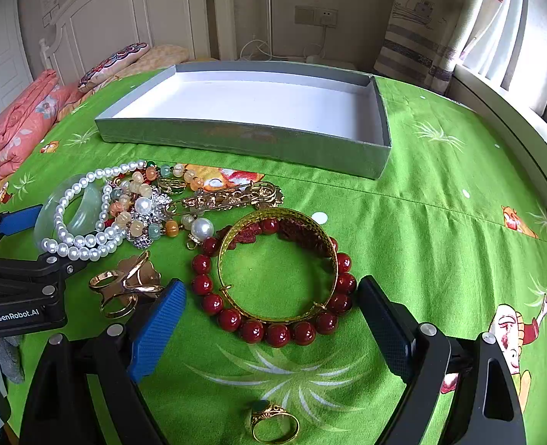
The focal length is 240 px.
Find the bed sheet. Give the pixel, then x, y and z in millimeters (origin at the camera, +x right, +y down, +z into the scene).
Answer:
(443,234), at (119, 9, 134)

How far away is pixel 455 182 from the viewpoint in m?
0.166

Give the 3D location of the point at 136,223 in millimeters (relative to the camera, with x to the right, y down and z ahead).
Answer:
(-81, 1, 124)

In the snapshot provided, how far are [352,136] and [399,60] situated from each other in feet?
1.991

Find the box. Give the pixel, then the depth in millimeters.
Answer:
[240,142], 172 millimeters

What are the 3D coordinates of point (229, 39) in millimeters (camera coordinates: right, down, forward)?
(-194, -797, 790)

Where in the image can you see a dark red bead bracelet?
[278, 332]

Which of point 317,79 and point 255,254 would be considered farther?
point 317,79

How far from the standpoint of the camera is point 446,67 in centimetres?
32.8

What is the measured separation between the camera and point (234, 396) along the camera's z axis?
0.087 metres

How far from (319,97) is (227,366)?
0.902 feet

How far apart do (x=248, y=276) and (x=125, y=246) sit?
0.086m

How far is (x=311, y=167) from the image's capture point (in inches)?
6.84

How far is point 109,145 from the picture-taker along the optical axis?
0.208 metres

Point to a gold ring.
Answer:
(274, 424)

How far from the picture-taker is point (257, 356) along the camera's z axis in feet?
0.326

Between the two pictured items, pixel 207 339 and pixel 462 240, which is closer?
pixel 207 339

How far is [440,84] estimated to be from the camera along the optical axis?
0.371 metres

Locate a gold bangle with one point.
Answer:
(276, 311)

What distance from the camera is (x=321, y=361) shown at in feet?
0.315

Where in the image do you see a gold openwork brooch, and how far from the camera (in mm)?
(229, 198), 145 mm

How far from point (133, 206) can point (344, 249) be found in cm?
13.4

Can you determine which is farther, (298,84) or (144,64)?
(144,64)
